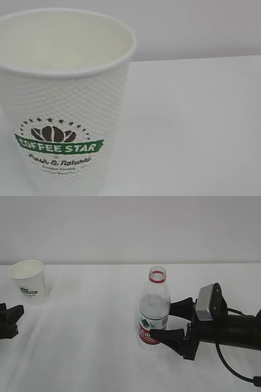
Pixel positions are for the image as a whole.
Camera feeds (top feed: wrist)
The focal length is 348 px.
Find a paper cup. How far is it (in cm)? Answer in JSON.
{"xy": [59, 104], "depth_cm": 18.6}
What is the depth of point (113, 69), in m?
0.18
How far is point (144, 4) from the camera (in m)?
0.41
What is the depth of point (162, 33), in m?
0.44
